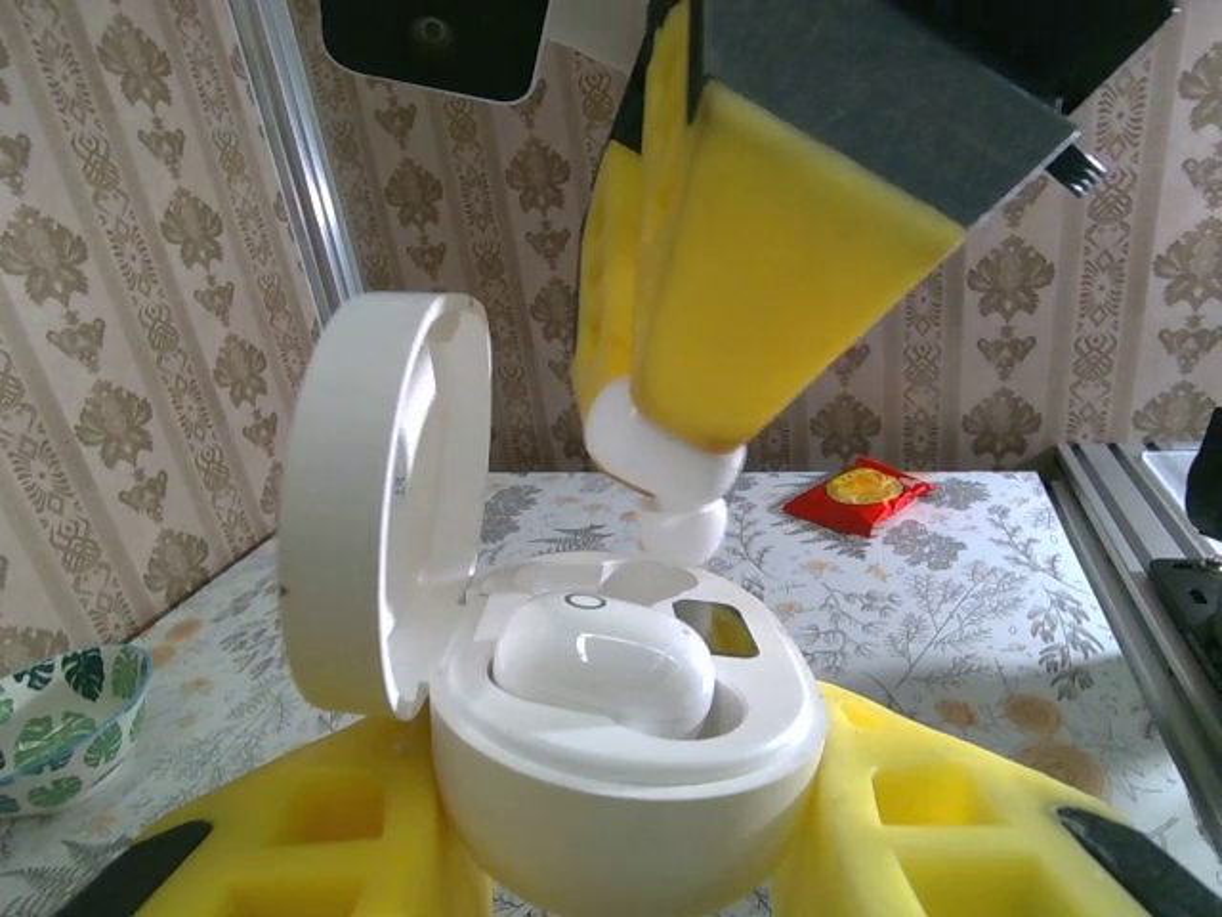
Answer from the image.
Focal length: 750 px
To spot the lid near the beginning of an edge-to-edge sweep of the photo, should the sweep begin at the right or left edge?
Left
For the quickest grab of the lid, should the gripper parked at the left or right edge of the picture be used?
Left
